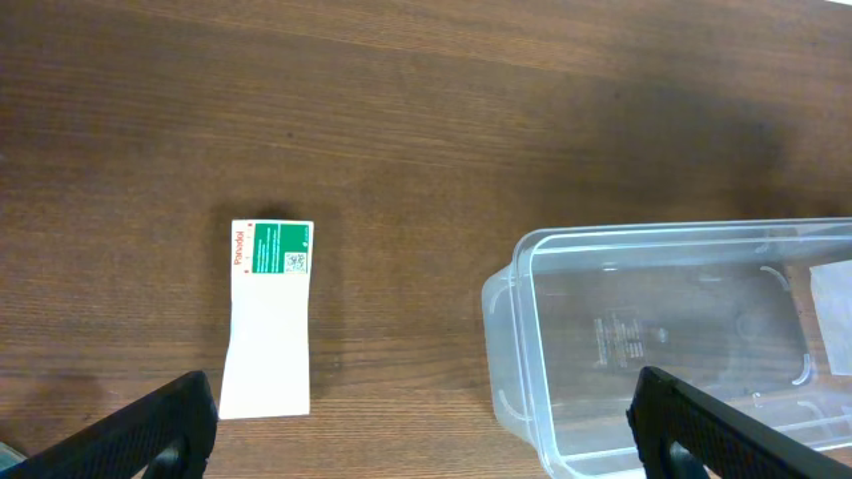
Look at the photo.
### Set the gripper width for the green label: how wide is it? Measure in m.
Best guess: 0.033 m.

